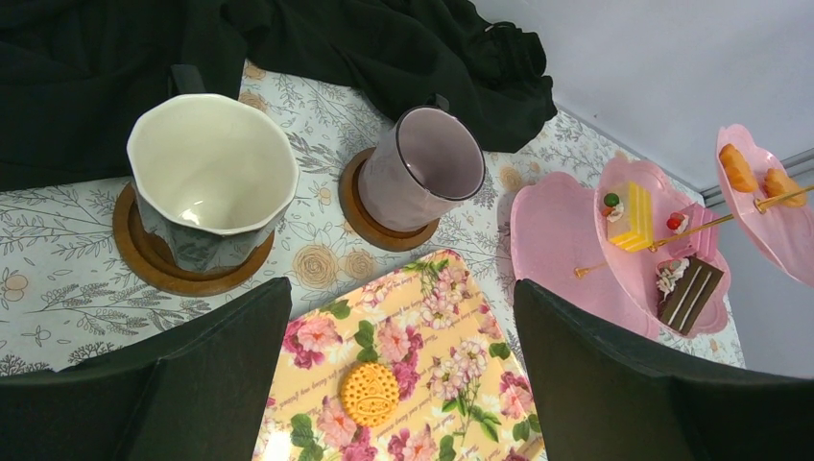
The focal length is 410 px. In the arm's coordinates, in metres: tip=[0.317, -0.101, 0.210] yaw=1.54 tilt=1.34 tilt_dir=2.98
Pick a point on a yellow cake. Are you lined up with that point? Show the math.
Yellow cake: pixel (632, 228)
Going straight down, the gripper lands at: (273, 358)
Gap right in the picture ≈ 0.292 m
Gap up in the picture ≈ 0.129 m
Picture right, in the arm's axes = (cos(yaw), sin(yaw)) = (cos(1.54), sin(1.54)) = (0.031, 1.000)
Picture up, in the arm's axes = (-sin(yaw), cos(yaw)) = (-1.000, 0.031)
Move = gap right × picture right + gap up × picture up = 0.292 × (0.031, 1.000) + 0.129 × (-1.000, 0.031) = (-0.120, 0.296) m
Target = tip + move = (0.317, -0.101) + (-0.120, 0.296) = (0.197, 0.195) m
Length of the move = √((-0.120)² + 0.296²) = 0.319 m
Lined up (within 0.02 m)? 0.319 ≥ 0.02, so no
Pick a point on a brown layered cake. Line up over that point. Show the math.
Brown layered cake: pixel (687, 276)
Going straight down, the gripper lands at: (273, 358)
Gap right in the picture ≈ 0.343 m
Gap up in the picture ≈ 0.085 m
Picture right, in the arm's axes = (cos(yaw), sin(yaw)) = (cos(1.54), sin(1.54)) = (0.031, 1.000)
Picture up, in the arm's axes = (-sin(yaw), cos(yaw)) = (-1.000, 0.031)
Move = gap right × picture right + gap up × picture up = 0.343 × (0.031, 1.000) + 0.085 × (-1.000, 0.031) = (-0.074, 0.346) m
Target = tip + move = (0.317, -0.101) + (-0.074, 0.346) = (0.243, 0.245) m
Length of the move = √((-0.074)² + 0.346²) = 0.354 m
Lined up to begin with (within 0.02 m)? 0.354 ≥ 0.02, so no
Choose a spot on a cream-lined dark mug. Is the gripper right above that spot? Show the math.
Cream-lined dark mug: pixel (213, 162)
Going straight down, the gripper lands at: (273, 358)
Gap right in the picture ≈ -0.070 m
Gap up in the picture ≈ 0.115 m
Picture right, in the arm's axes = (cos(yaw), sin(yaw)) = (cos(1.54), sin(1.54)) = (0.031, 1.000)
Picture up, in the arm's axes = (-sin(yaw), cos(yaw)) = (-1.000, 0.031)
Move = gap right × picture right + gap up × picture up = -0.070 × (0.031, 1.000) + 0.115 × (-1.000, 0.031) = (-0.117, -0.066) m
Target = tip + move = (0.317, -0.101) + (-0.117, -0.066) = (0.200, -0.167) m
Length of the move = √((-0.117)² + (-0.066)²) = 0.134 m
Lined up (within 0.02 m)? 0.134 ≥ 0.02, so no
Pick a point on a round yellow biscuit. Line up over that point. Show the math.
Round yellow biscuit: pixel (369, 393)
Going straight down, the gripper lands at: (273, 358)
Gap right in the picture ≈ 0.074 m
Gap up in the picture ≈ -0.022 m
Picture right, in the arm's axes = (cos(yaw), sin(yaw)) = (cos(1.54), sin(1.54)) = (0.031, 1.000)
Picture up, in the arm's axes = (-sin(yaw), cos(yaw)) = (-1.000, 0.031)
Move = gap right × picture right + gap up × picture up = 0.074 × (0.031, 1.000) + (-0.022) × (-1.000, 0.031) = (0.024, 0.073) m
Target = tip + move = (0.317, -0.101) + (0.024, 0.073) = (0.341, -0.028) m
Length of the move = √(0.024² + 0.073²) = 0.077 m
Lined up to begin with (within 0.02 m)? 0.077 ≥ 0.02, so no
